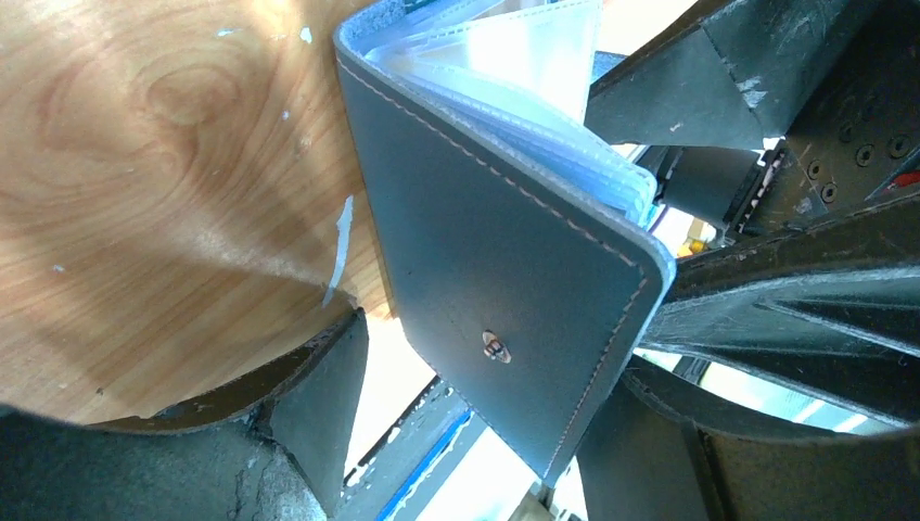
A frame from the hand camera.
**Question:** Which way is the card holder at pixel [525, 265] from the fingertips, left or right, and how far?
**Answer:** right 0.012 m

